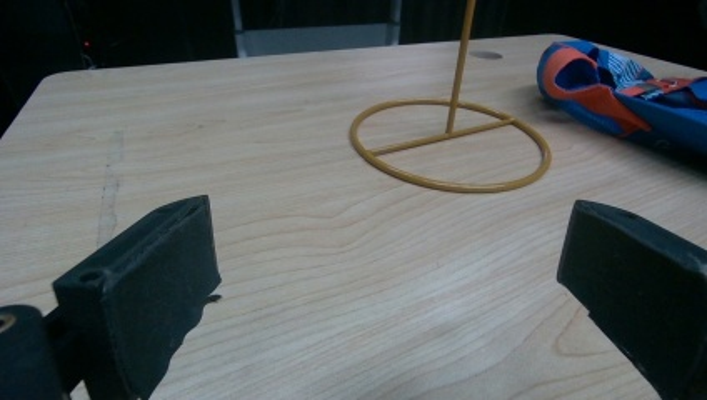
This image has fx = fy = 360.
> Note to self: check how much farther the spot at <49, 29> is from the camera than the spot at <616, 100>. (in cm) Roughly is fine.
73
> Depth of the spot at <534, 164> from the viewer in cm? Roughly is fine.
27
> Of the spot at <446, 269> and the spot at <167, 162>, which lies nearer to the camera?
spot at <446, 269>
> What's the spatial distance between the spot at <55, 44> and the spot at <446, 269> in cm? Roughly is fine.
137
> Which object, the spot at <55, 44> or the spot at <647, 149>, has more distance to the camera?
spot at <55, 44>
> What is the direct line distance between the spot at <534, 164> and the spot at <647, 149> in cm? Roughly is fine.
11
> Please give distance of the spot at <49, 29> from the spot at <167, 162>. (in cm) Roughly is fine.
117
